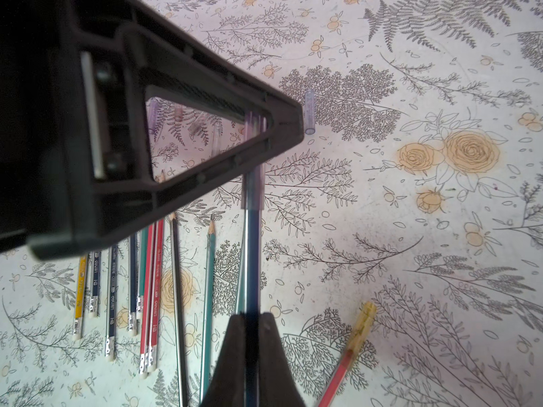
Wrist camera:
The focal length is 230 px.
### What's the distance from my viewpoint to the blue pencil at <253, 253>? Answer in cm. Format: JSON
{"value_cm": 9.0}

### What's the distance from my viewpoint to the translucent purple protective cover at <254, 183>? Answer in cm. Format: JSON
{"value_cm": 9.8}

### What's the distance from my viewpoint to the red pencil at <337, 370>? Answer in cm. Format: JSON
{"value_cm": 17.4}

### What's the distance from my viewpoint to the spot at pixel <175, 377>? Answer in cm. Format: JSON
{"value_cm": 19.1}

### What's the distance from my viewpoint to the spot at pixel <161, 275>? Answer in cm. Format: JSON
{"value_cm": 22.0}

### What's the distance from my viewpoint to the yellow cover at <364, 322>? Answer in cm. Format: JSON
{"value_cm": 18.2}

